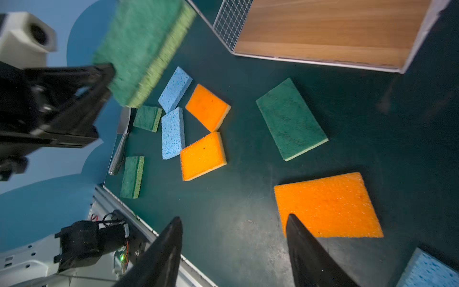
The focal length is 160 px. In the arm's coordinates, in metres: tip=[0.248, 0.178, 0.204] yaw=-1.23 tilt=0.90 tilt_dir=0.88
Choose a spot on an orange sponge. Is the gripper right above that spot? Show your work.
Orange sponge: at (330, 203)
Going straight down, the gripper lands at: (295, 201)
Offset right in the picture ≈ 0.045 m
Offset up in the picture ≈ 0.000 m
Picture right, in the arm's axes = (cos(yaw), sin(yaw)) = (cos(-1.23), sin(-1.23)) = (0.334, -0.942)
Picture up, in the arm's axes = (-sin(yaw), cos(yaw)) = (0.942, 0.334)
Move = offset right × picture right + offset up × picture up = 0.045 × (0.334, -0.942) + 0.000 × (0.942, 0.334) = (0.015, -0.042) m
Goal = tip + move = (0.248, 0.178) + (0.015, -0.042) = (0.263, 0.136) m
Distance to move = √(0.015² + (-0.042)²) = 0.045 m
Lined up (within 0.02 m)? 0.045 ≥ 0.02, so no
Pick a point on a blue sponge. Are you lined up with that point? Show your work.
Blue sponge: at (179, 83)
Going straight down, the gripper lands at: (295, 201)
Offset right in the picture ≈ -0.293 m
Offset up in the picture ≈ 0.286 m
Picture right, in the arm's axes = (cos(yaw), sin(yaw)) = (cos(-1.23), sin(-1.23)) = (0.334, -0.942)
Picture up, in the arm's axes = (-sin(yaw), cos(yaw)) = (0.942, 0.334)
Move = offset right × picture right + offset up × picture up = -0.293 × (0.334, -0.942) + 0.286 × (0.942, 0.334) = (0.172, 0.372) m
Goal = tip + move = (0.248, 0.178) + (0.172, 0.372) = (0.420, 0.550) m
Distance to move = √(0.172² + 0.372²) = 0.410 m
Lined up (within 0.02 m)? 0.410 ≥ 0.02, so no
